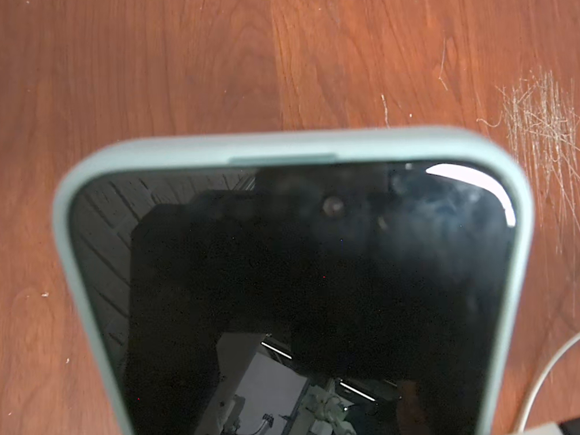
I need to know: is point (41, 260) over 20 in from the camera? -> No.
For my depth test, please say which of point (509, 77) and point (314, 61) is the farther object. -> Point (509, 77).
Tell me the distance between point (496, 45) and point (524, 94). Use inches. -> 2.2 in.
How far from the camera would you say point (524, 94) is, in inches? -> 15.3 in.
